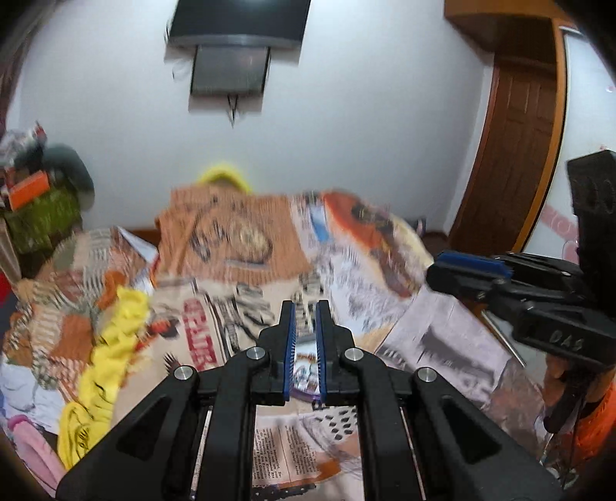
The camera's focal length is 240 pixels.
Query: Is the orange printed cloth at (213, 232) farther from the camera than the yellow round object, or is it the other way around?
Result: The yellow round object, I'd say.
